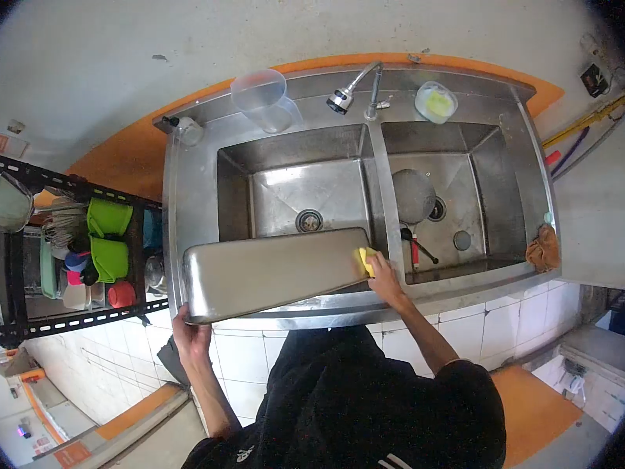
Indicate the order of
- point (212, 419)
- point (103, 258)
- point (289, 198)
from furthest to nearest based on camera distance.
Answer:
point (289, 198), point (103, 258), point (212, 419)

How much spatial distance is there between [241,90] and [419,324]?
0.81m

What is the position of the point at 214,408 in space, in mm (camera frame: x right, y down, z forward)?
(-168, 308, 314)

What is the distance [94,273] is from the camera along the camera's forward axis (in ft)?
1.60

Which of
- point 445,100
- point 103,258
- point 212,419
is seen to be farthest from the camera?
point 445,100

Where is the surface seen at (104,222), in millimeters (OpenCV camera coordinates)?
(-659, -40, 545)

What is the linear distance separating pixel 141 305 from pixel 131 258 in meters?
0.16

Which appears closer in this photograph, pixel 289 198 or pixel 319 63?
pixel 319 63

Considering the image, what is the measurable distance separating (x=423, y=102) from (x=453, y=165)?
1.341 ft

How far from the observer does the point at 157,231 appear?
706mm

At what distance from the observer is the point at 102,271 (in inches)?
19.69

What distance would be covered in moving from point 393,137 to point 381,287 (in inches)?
25.82

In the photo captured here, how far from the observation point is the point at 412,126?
2.956ft

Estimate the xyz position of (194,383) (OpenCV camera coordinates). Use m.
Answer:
(-0.200, 0.259, 0.319)

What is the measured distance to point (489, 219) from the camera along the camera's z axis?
833 mm

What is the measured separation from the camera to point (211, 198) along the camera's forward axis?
71.1cm

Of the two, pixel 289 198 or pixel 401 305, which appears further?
pixel 289 198

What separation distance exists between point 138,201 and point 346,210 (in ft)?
2.61

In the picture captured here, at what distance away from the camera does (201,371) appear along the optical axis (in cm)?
32.8

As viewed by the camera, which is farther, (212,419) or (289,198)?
(289,198)

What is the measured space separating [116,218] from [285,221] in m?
0.67

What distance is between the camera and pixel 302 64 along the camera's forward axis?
1.814ft

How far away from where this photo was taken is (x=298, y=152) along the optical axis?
0.90 metres
